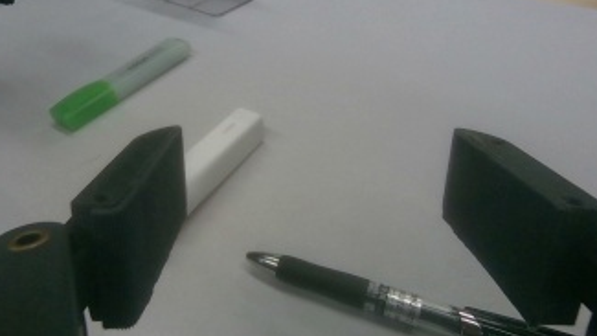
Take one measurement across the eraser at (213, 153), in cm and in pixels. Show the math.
Physical span ≈ 2.4 cm
Edge pixels: (201, 141), (232, 172)
Span in the image = √((232 − 201)² + (172 − 141)²) = 44 px
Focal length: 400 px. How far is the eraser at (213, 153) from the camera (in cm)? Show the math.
Depth = focal length × physical span ÷ span in the image = 400 × 2.4 ÷ 44 = 21.8 cm
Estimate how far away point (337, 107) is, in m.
0.273
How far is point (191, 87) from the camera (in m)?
0.304
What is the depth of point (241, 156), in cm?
22.9
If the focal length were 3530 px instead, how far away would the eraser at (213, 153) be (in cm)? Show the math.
Depth = focal length × physical span ÷ span in the image = 3530 × 2.4 ÷ 44 = 192.5 cm
